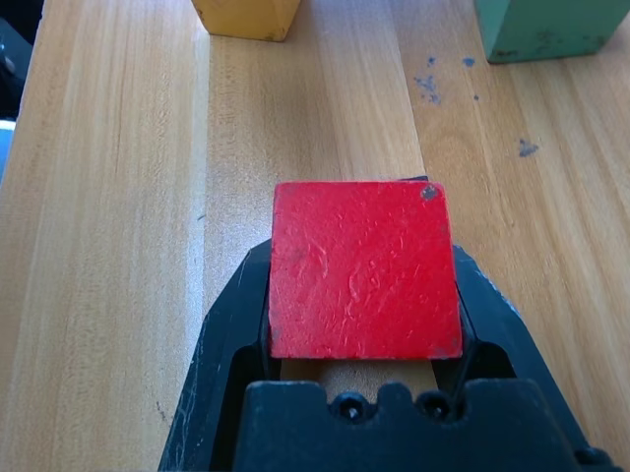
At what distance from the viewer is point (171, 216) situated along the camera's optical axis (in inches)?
5.98

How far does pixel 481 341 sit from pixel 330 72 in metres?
0.128

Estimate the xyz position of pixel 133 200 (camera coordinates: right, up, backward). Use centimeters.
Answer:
(-7.2, 1.4, -15.8)

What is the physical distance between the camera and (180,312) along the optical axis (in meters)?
0.137

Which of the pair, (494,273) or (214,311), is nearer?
(214,311)

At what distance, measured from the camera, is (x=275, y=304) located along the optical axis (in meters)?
0.092

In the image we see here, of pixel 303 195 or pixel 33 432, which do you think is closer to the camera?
pixel 303 195

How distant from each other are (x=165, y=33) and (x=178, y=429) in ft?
0.624

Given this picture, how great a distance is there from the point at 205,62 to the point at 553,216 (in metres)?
0.159

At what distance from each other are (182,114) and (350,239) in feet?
0.373

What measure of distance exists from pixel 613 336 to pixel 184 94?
0.184m

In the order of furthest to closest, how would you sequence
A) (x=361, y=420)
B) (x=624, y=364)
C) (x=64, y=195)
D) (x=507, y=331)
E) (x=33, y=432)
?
(x=64, y=195), (x=33, y=432), (x=624, y=364), (x=507, y=331), (x=361, y=420)

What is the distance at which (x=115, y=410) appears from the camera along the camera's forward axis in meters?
0.128

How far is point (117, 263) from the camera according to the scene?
0.148 m

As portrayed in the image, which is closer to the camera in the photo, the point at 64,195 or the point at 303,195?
the point at 303,195

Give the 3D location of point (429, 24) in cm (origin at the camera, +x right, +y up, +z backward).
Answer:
(5.2, 9.1, -16.5)

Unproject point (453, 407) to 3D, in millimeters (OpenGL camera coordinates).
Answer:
(23, -27, -60)

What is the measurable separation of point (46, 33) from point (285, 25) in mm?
137

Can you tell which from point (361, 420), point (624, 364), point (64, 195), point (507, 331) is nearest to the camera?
point (361, 420)

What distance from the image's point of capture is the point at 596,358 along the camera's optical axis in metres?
0.110

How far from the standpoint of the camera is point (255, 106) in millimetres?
165

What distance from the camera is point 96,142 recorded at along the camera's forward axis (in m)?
0.173

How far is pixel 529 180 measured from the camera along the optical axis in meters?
0.132
